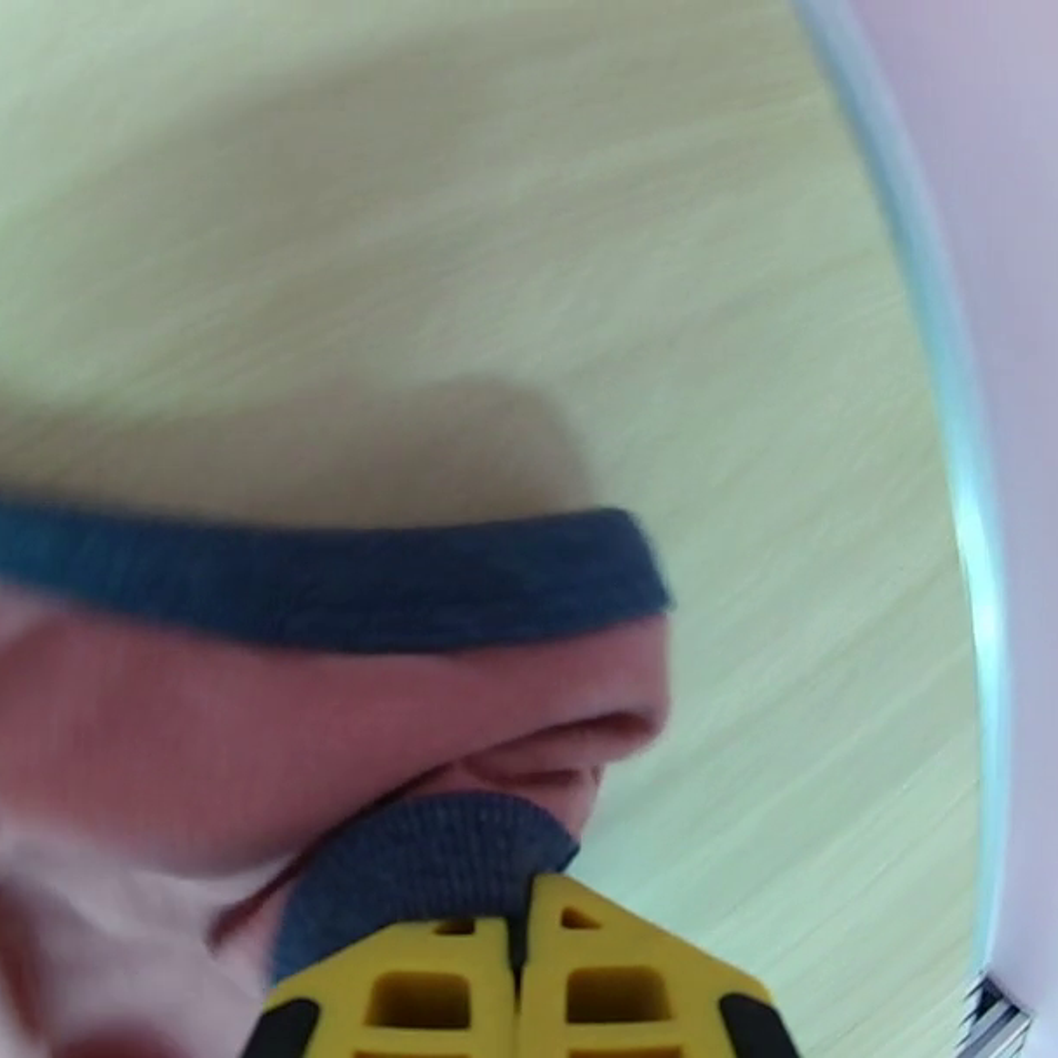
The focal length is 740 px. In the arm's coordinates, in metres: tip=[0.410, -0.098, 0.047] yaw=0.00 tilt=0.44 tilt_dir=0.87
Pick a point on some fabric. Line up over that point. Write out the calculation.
Fabric: pixel (120, 766)
Spot straight below the gripper: (457, 790)
Offset right in the picture ≈ -0.057 m
Offset up in the picture ≈ 0.014 m
Picture right, in the arm's axes = (cos(yaw), sin(yaw)) = (cos(0.00), sin(0.00)) = (1.000, 0.000)
Picture up, in the arm's axes = (-sin(yaw), cos(yaw)) = (0.000, 1.000)
Move = offset right · picture right + offset up · picture up = -0.057 · (1.000, 0.000) + 0.014 · (0.000, 1.000) = (-0.057, 0.014) m
Goal = tip + move = (0.410, -0.098) + (-0.057, 0.014) = (0.353, -0.084) m
Distance to move = √((-0.057)² + 0.014²) = 0.059 m
Already lined up (within 0.02 m)? 0.059 ≥ 0.02, so no
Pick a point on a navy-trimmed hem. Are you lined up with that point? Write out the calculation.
Navy-trimmed hem: pixel (569, 575)
Spot straight below the gripper: (457, 790)
Offset right in the picture ≈ 0.017 m
Offset up in the picture ≈ 0.040 m
Picture right, in the arm's axes = (cos(yaw), sin(yaw)) = (cos(0.00), sin(0.00)) = (1.000, 0.000)
Picture up, in the arm's axes = (-sin(yaw), cos(yaw)) = (0.000, 1.000)
Move = offset right · picture right + offset up · picture up = 0.017 · (1.000, 0.000) + 0.040 · (0.000, 1.000) = (0.017, 0.040) m
Goal = tip + move = (0.410, -0.098) + (0.017, 0.040) = (0.427, -0.058) m
Distance to move = √(0.017² + 0.040²) = 0.043 m
Lined up (within 0.02 m)? 0.043 ≥ 0.02, so no
